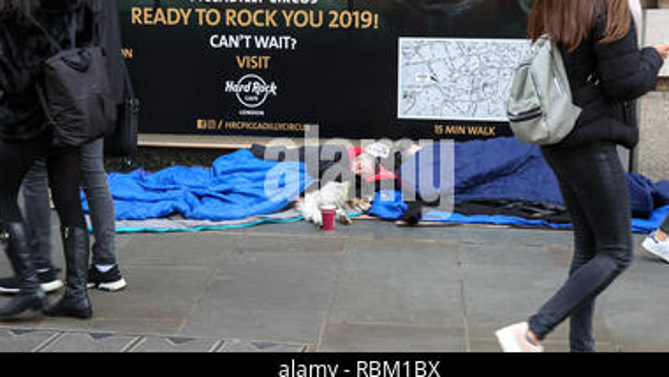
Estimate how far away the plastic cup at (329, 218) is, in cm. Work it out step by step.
Edges: (328, 206), (328, 230)
Actual span ≈ 14.6 cm
Apparent span = 230 − 206 = 24 px
Focal length ≈ 1040 px
Distance from the camera = focal length × actual span ÷ apparent span = 1040 × 14.6 ÷ 24 = 632.7 cm
